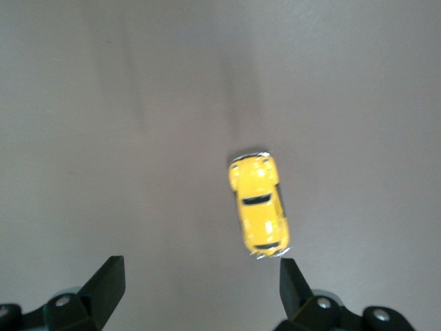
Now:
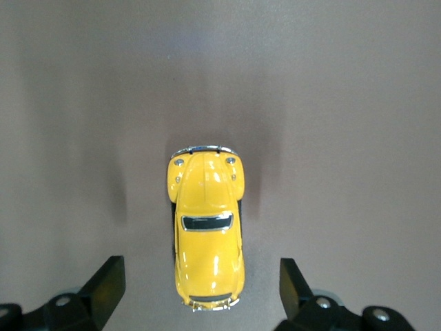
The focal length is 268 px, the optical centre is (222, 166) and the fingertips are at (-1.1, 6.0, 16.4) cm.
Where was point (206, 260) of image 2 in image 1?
[260, 223]
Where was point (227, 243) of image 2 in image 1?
[271, 211]
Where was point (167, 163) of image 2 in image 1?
[227, 168]
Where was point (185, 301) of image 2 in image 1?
[252, 253]
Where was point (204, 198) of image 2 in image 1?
[252, 186]
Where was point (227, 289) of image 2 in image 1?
[277, 239]
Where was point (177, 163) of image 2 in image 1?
[234, 167]
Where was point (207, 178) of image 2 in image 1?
[253, 174]
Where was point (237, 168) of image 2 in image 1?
[270, 165]
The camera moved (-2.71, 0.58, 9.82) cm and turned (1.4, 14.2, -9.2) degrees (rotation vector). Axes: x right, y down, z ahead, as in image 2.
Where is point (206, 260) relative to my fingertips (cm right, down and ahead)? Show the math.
In image 1: (260, 223)
Lens distortion: small
With the camera's turn undone = (260, 223) rotated by (-1.4, -14.2, 9.2) degrees = (183, 230)
Parallax in y = 230 - 260 = -30 px
Pixels from centre = 230 - 166 = 64 px
Depth = (focal length · move down - pixels from centre · move ahead) / parallax = (268 · 0.58 - 64 · 9.82) / (-30) = (155.44 - 628.48) / (-30) = -473.04 / (-30) = 15.8 cm
Right of the camera = (x - centre x) · depth / focal length = (206 - 222) · 15.8 / 268 = -0.9 cm
Down from the camera = (y - centre y) · depth / focal length = (260 - 166) · 15.8 / 268 = 5.5 cm
From the fingertips = (right, down, depth) - fingertips = (-0.9, 5.5, 15.8) - (-1.1, 6.0, 16.4) = (0.2, -0.5, -0.6) cm
Is that point where the fingertips would close? yes
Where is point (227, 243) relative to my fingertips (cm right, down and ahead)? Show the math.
In image 1: (271, 211)
Lens distortion: small
With the camera's turn undone = (271, 211) rotated by (-1.4, -14.2, 9.2) degrees = (196, 219)
Parallax in x = 196 - 227 = -31 px
Pixels from centre = 196 - 222 = -26 px
Depth = (focal length · move right - pixels from centre · move ahead) / parallax = (268 · (-2.71) - (-26) · 9.82) / (-31) = (-726.28 - (-255.32)) / (-31) = -470.96 / (-31) = 15.2 cm
Right of the camera = (x - centre x) · depth / focal length = (227 - 222) · 15.2 / 268 = 0.3 cm
Down from the camera = (y - centre y) · depth / focal length = (243 - 166) · 15.2 / 268 = 4.4 cm
From the fingertips = (right, down, depth) - fingertips = (0.3, 4.4, 15.2) - (-1.1, 6.0, 16.4) = (1.4, -1.6, -1.2) cm
Is that point where the fingertips would close? maybe
